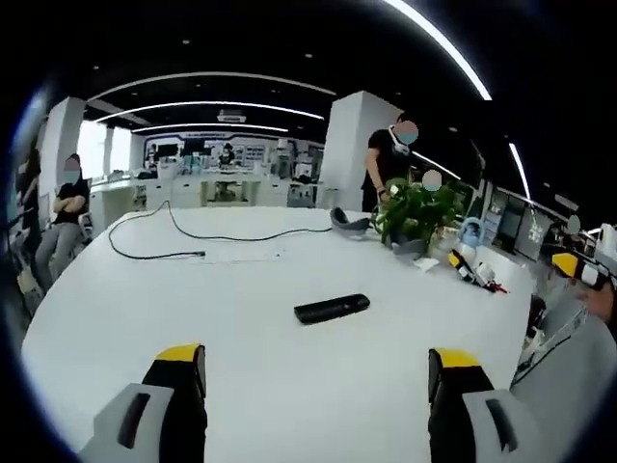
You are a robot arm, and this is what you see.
Input: what depth is the slim black remote control at
In mm, please. A rough figure will do. Use a full sentence.
Output: The camera is separated from the slim black remote control by 349 millimetres.
Input: What's the range from the camera to the surface at 464,299? In mm, please. A rough figure will do. Use a full sentence.
Output: In this image, the depth of the surface at 464,299 is roughly 453 millimetres.
Input: Depth of the white table at 242,289 from the viewer? In mm, please. A rough figure will do. Use a full sentence.
Output: The distance between the lens and the white table at 242,289 is 369 millimetres.
Input: Relative to the camera, is the potted green plant farther off than the surface at 366,234?
Output: No.
